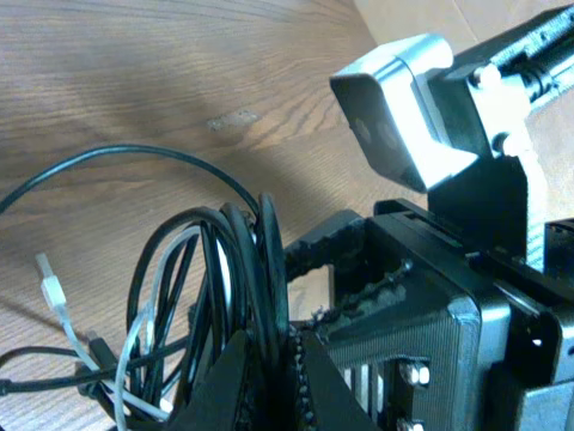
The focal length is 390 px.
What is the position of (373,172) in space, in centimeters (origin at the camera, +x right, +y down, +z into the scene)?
(14.6, -7.2, 66.4)

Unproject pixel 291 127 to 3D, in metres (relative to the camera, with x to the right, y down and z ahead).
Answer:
(0.005, -0.127, 0.563)

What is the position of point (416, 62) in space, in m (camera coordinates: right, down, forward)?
(0.035, -0.041, 0.105)

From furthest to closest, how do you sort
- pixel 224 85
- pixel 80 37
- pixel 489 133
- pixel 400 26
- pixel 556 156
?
pixel 400 26, pixel 556 156, pixel 224 85, pixel 80 37, pixel 489 133

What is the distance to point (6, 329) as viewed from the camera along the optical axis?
270mm

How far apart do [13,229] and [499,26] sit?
2.597 feet

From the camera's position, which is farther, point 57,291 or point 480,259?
point 57,291

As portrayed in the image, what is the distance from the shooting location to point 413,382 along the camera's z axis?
10.0cm

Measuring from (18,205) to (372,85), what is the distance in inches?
12.07

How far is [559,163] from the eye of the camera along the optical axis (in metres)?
0.697

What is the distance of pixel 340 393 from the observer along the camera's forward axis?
0.212 feet

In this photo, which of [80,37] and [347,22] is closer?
[80,37]

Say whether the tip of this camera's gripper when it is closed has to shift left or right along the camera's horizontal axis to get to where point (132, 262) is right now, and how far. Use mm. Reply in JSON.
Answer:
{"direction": "left", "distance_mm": 136}

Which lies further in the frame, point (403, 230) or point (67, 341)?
point (67, 341)

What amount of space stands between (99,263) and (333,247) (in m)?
0.250

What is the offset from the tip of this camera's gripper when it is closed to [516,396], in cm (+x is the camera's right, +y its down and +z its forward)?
(6.0, 1.0, 0.0)

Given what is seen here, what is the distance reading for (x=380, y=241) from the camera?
14.7 centimetres

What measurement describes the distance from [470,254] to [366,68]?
6.6cm

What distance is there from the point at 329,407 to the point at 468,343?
0.170 feet

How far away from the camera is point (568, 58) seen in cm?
11.9

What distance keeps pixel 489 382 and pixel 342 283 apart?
0.216ft

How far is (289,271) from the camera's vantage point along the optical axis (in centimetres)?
15.0

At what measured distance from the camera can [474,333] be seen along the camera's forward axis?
96mm

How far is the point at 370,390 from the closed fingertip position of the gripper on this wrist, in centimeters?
3.5

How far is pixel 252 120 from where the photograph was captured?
0.515 m

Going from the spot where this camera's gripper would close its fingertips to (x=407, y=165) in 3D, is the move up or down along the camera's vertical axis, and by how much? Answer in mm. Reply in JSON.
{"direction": "up", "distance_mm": 49}

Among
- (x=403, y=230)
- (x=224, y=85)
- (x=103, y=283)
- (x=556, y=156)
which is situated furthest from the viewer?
(x=556, y=156)
